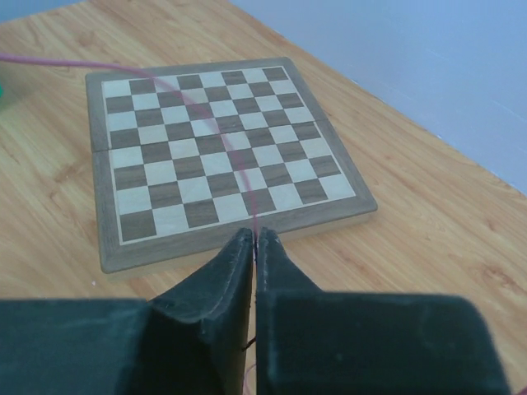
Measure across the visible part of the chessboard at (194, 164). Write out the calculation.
Physical span ≈ 28.7 cm
Endpoints: (94, 173), (346, 151)
Span in pixels = √((346 - 94)² + (173 - 151)²) = 253 px
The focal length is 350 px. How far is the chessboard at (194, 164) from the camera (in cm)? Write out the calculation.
Depth = focal length × physical span / span in pixels = 350 × 28.7 / 253 = 39.7 cm
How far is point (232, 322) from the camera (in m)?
0.070
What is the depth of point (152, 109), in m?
0.430
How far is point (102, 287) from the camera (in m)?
0.324
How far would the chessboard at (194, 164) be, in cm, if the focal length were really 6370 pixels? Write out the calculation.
Depth = focal length × physical span / span in pixels = 6370 × 28.7 / 253 = 722.6 cm
